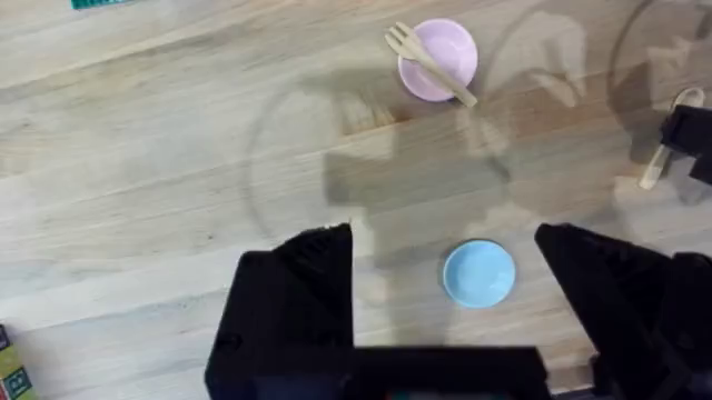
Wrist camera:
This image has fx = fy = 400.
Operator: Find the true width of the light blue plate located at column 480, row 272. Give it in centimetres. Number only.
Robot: 8
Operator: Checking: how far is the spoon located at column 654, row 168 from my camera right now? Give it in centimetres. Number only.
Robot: 43
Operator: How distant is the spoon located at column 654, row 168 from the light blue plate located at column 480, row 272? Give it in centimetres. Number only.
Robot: 21
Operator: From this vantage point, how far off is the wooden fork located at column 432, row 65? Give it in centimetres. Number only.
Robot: 41
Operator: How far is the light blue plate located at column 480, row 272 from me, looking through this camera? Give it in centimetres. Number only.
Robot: 46
